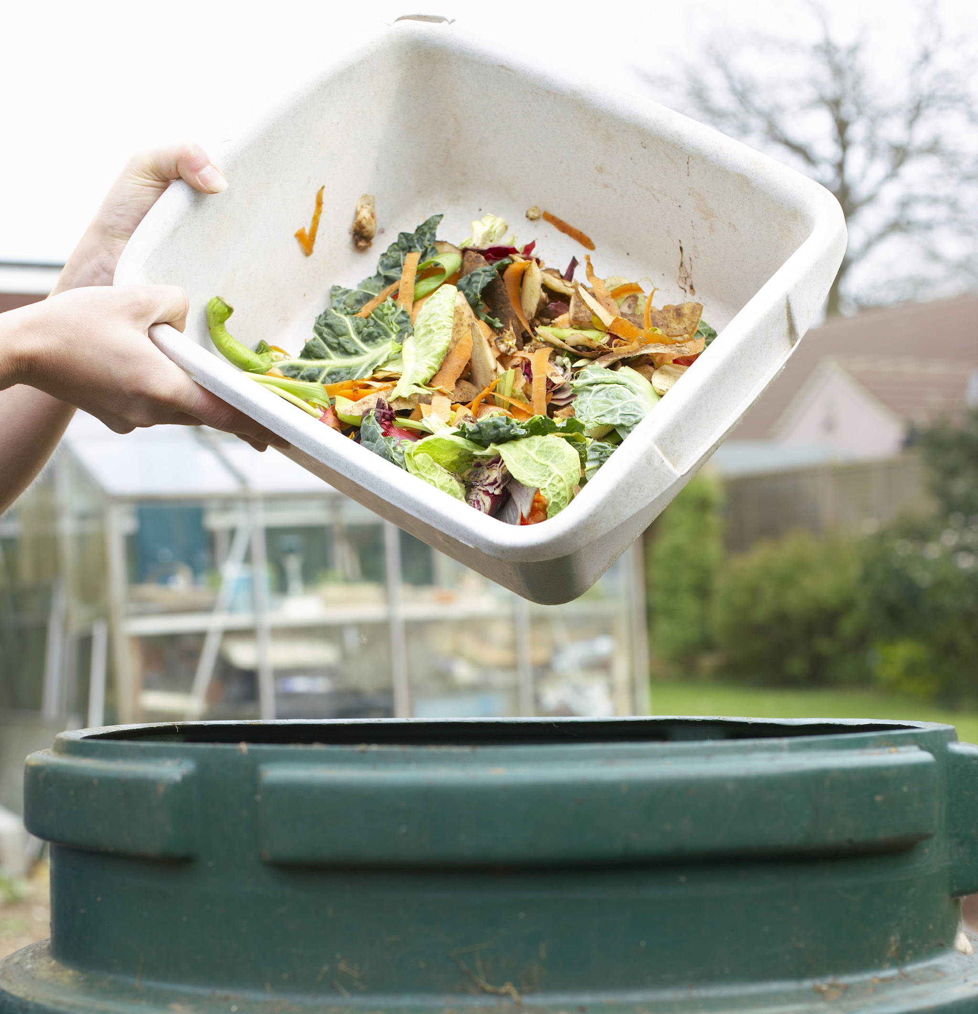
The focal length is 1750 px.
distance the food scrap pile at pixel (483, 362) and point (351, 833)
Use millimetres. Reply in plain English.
The distance from the food scrap pile at pixel (483, 362) to point (351, 833) is 354 millimetres.

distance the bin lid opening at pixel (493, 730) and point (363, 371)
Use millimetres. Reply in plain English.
The distance from the bin lid opening at pixel (493, 730) to point (363, 371) is 232 millimetres.

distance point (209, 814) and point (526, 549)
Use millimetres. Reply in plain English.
The distance from point (209, 814) to point (526, 549) is 190 millimetres.

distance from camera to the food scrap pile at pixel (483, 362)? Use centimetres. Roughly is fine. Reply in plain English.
From where the picture was taken, the food scrap pile at pixel (483, 362) is about 103 centimetres away.

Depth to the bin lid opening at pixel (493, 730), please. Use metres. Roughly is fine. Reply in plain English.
Seen from the camera, the bin lid opening at pixel (493, 730) lies at a depth of 1.07 metres.

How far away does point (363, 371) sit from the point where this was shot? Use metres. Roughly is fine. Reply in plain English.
Point (363, 371) has a depth from the camera of 1.03 metres.

